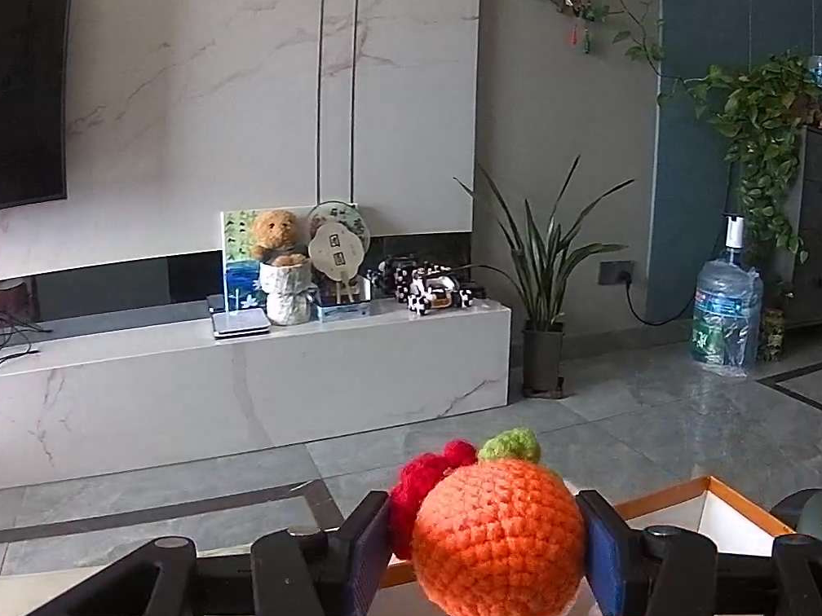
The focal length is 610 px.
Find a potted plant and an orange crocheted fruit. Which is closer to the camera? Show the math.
Potted plant: pixel (545, 259), depth ≈ 179.2 cm
Orange crocheted fruit: pixel (500, 531), depth ≈ 11.5 cm
Compare the depths: 11.5 < 179.2
Closer: orange crocheted fruit
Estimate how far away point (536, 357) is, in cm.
183.4
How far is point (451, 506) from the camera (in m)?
0.120
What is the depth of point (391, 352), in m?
1.567
